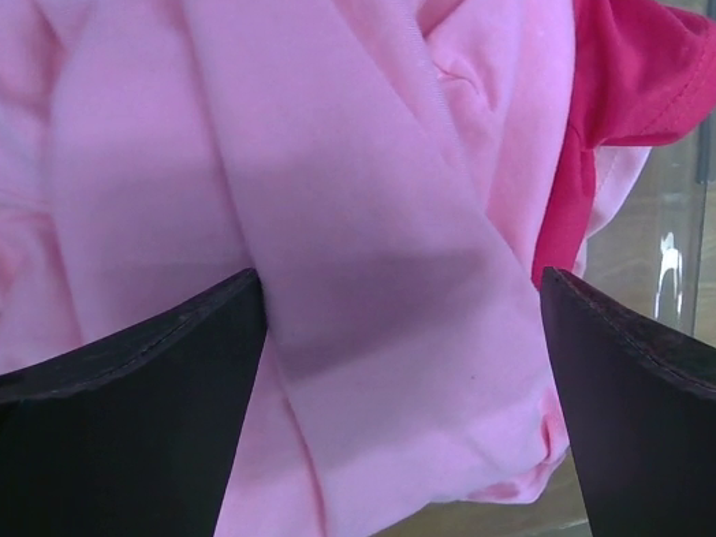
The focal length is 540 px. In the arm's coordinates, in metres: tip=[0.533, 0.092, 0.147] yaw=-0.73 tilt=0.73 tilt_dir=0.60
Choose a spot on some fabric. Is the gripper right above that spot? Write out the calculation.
Fabric: at (305, 85)
Spot straight below the gripper: (401, 272)
Offset right in the picture ~ -0.025 m
Offset up in the picture ~ 0.052 m
Picture right, in the arm's axes = (cos(yaw), sin(yaw)) = (cos(-0.73), sin(-0.73)) = (0.745, -0.667)
Picture up, in the arm's axes = (-sin(yaw), cos(yaw)) = (0.667, 0.745)
Move = offset right * picture right + offset up * picture up = -0.025 * (0.745, -0.667) + 0.052 * (0.667, 0.745) = (0.016, 0.055) m
Target = tip + move = (0.533, 0.092) + (0.016, 0.055) = (0.549, 0.147) m
Distance to move = sqrt(0.016**2 + 0.055**2) = 0.057 m
Lined up (within 0.02 m)? 0.057 >= 0.02, so no
